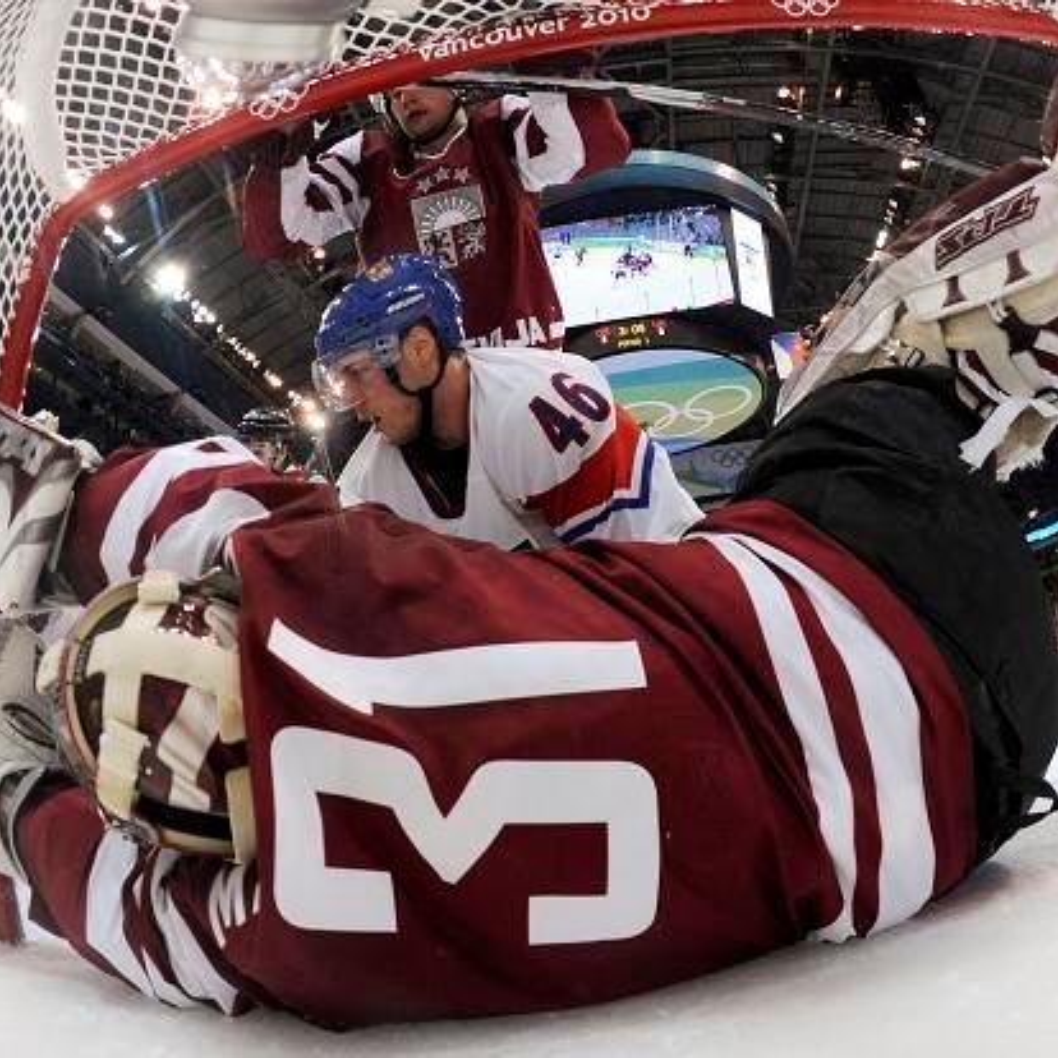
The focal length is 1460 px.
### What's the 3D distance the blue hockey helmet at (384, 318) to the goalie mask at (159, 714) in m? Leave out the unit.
0.90

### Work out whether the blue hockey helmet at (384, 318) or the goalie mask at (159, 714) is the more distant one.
blue hockey helmet

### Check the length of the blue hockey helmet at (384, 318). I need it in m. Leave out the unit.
0.25

